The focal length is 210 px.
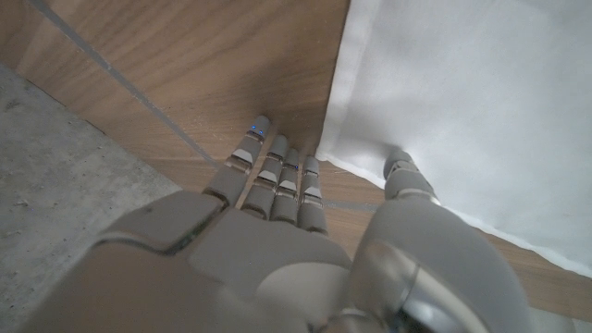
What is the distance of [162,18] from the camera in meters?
0.132

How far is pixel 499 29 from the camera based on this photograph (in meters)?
0.082

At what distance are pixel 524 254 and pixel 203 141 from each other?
357 mm

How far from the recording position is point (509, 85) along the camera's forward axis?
95mm

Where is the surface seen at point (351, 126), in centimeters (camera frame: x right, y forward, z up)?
(3.7, 14.7, 3.1)

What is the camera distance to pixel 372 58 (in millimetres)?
107

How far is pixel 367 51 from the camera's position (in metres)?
0.105

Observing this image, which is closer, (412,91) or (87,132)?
(412,91)

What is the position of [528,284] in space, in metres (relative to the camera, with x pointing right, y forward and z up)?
(0.275, 0.248, -0.123)

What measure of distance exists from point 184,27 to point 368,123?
13.3 cm

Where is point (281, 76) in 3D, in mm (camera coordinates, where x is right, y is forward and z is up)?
(-12, 136, 59)

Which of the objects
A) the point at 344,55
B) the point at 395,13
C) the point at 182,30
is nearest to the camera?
the point at 395,13

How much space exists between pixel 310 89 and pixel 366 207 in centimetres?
15.0

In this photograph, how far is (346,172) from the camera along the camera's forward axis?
0.635ft

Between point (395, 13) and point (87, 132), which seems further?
point (87, 132)

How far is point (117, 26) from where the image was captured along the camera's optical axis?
0.151 m

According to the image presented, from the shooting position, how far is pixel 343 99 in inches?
5.18

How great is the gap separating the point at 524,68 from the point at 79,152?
0.527m

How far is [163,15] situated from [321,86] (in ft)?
0.356

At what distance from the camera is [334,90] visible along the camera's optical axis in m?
0.129

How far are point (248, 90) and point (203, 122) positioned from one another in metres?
0.086

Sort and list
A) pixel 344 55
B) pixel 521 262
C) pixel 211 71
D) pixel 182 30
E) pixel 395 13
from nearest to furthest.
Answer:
pixel 395 13 → pixel 344 55 → pixel 182 30 → pixel 211 71 → pixel 521 262
